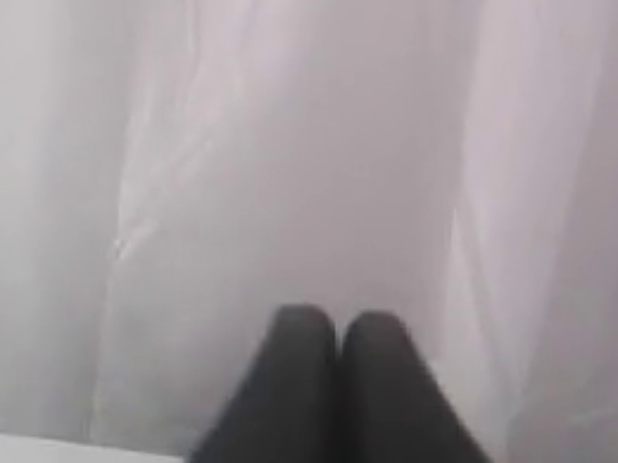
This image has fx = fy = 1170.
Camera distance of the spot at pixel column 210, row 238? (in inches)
33.4 in
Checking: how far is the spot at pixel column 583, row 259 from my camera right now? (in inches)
33.6 in
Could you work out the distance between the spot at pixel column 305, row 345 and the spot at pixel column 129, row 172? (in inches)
29.0 in
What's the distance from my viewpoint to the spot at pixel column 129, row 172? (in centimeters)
83.1 cm
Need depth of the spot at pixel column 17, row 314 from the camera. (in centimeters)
86.1 cm
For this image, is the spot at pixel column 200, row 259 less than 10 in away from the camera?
No
